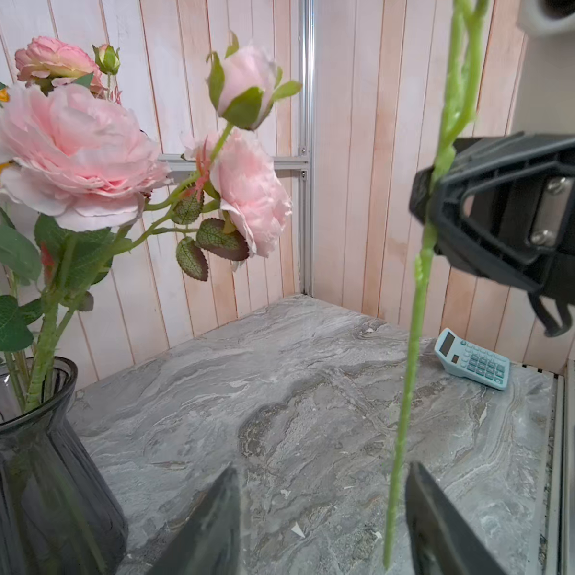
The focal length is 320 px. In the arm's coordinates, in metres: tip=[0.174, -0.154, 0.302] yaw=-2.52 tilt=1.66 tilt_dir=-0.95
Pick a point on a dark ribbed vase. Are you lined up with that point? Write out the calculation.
Dark ribbed vase: at (34, 474)
Where the gripper would land if it went straight down: below the image
Gap right in the image ≈ -0.239 m
Gap up in the image ≈ 0.123 m
Image right, in the arm's axes = (cos(yaw), sin(yaw)) = (cos(-2.52), sin(-2.52)) = (-0.813, -0.582)
Image up, in the arm's axes = (-sin(yaw), cos(yaw)) = (0.582, -0.813)
Move = gap right × image right + gap up × image up = -0.239 × (-0.813, -0.582) + 0.123 × (0.582, -0.813) = (0.266, 0.039) m
New position = tip + move = (0.174, -0.154) + (0.266, 0.039) = (0.440, -0.115) m
Distance to move = √(0.266² + 0.039²) = 0.269 m
Lined up (within 0.02 m)? 0.269 ≥ 0.02, so no
